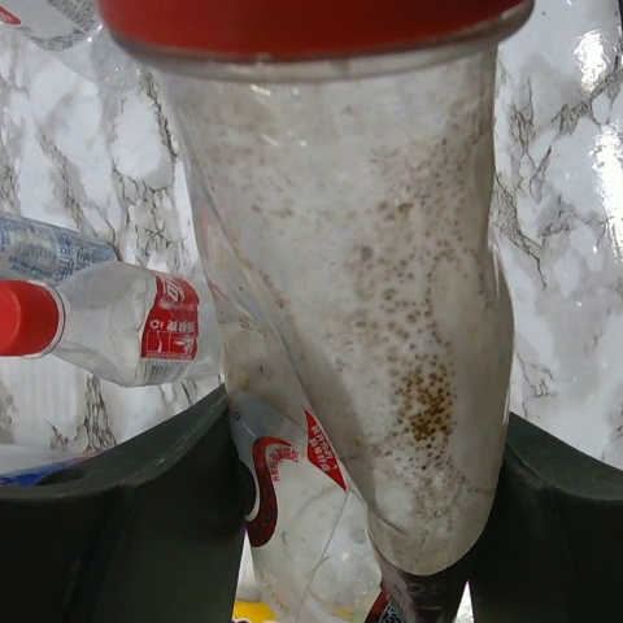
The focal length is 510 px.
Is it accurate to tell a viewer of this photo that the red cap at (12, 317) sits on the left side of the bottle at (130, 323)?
Yes

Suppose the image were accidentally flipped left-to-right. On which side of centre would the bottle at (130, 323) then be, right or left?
Right

